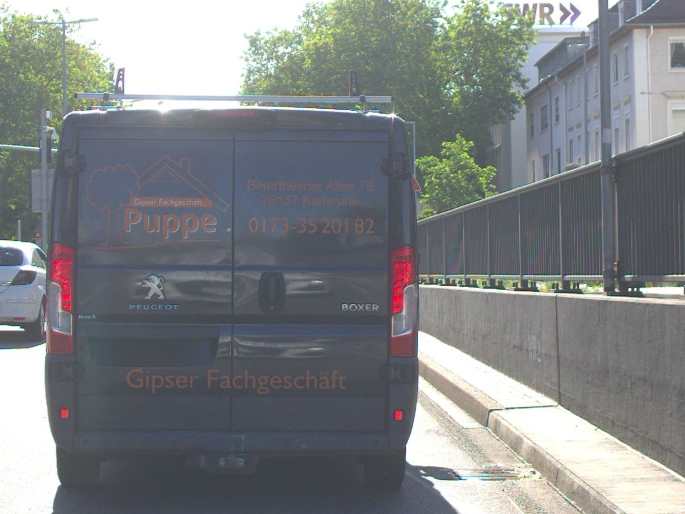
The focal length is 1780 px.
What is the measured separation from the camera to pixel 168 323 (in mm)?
9336

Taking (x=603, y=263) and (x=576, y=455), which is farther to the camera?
(x=603, y=263)

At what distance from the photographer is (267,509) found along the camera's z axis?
9852mm

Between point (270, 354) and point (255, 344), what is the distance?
0.33 feet

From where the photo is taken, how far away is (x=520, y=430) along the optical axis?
1261cm

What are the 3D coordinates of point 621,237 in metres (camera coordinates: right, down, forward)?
(1.99, -0.14, 12.81)

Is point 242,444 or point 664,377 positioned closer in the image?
point 242,444

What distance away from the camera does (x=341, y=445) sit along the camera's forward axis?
9.33 m

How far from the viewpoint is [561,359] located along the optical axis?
553 inches

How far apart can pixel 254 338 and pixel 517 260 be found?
10.2m

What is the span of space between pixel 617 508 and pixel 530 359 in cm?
687

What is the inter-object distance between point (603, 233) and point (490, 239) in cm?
747

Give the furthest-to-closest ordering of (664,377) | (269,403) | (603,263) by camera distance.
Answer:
(603,263), (664,377), (269,403)

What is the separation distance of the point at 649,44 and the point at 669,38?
0.89 metres

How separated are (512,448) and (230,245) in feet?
13.1

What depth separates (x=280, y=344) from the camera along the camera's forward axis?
30.8ft

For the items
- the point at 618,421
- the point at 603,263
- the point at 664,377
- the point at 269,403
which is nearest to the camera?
the point at 269,403

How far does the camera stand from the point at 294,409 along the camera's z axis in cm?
933

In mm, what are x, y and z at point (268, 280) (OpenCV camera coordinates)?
(-386, 120, 9322)

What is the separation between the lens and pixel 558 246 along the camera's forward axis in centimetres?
1652

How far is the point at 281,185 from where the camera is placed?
9.33m

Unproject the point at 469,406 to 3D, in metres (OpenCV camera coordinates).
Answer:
(1.11, 1.30, 15.64)

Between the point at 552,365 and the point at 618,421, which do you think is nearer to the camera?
the point at 618,421
